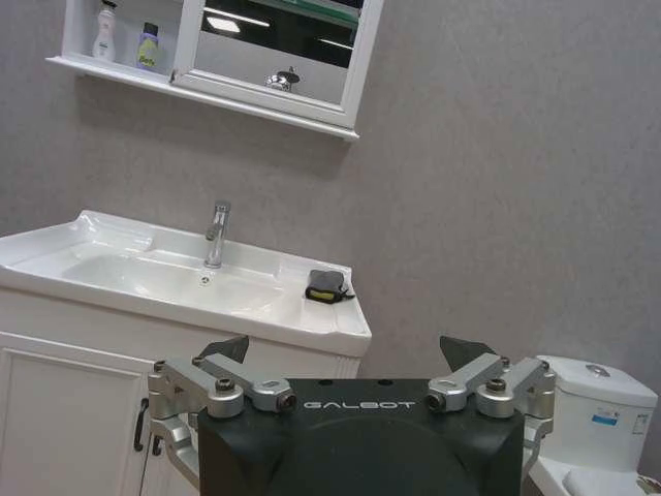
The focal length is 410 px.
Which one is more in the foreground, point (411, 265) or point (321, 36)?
point (321, 36)

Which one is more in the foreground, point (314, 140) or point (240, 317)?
point (240, 317)

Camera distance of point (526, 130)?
approximately 118.5 centimetres

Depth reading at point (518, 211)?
approximately 123.2 centimetres

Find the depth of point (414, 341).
approximately 130.1 centimetres

